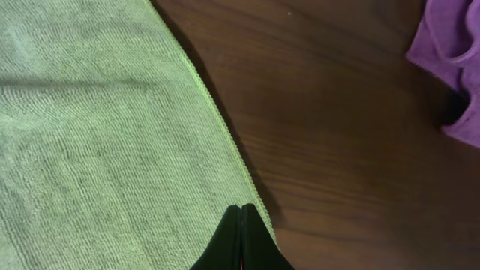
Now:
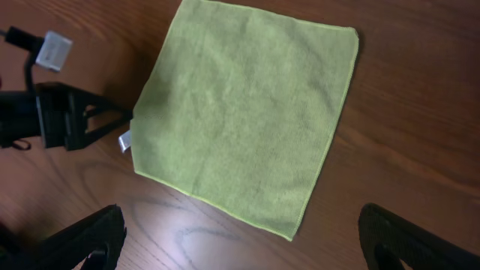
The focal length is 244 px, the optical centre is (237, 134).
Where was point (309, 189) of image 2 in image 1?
out of view
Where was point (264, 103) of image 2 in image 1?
[28, 230]
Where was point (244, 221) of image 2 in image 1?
out of view
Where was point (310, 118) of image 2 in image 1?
[130, 239]
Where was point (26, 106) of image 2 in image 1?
out of view
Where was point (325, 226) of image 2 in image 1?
out of view
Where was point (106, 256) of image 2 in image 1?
on the gripper
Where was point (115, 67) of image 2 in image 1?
out of view
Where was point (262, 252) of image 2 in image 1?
out of view
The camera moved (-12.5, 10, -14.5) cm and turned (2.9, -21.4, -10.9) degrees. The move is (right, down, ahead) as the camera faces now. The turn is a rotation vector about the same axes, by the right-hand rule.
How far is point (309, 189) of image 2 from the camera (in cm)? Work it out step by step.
In image 1: out of view, so can't triangulate
Estimated depth ≈ 32.6 cm
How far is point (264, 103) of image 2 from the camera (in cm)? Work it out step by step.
In image 1: (28, 230)
Lens distortion: small
With the camera's turn undone = (28, 230) rotated by (-2.9, 21.4, 10.9) degrees = (138, 197)
Parallax in x = 138 - 264 = -126 px
Pixels from centre = 138 - 237 = -99 px
Depth = (focal length * move right - pixels from centre * move ahead) / parallax = (244 * (-12.5) - (-99) * (-14.5)) / (-126) = (-3050 - 1435.5) / (-126) = -4485.5 / (-126) = 35.6 cm
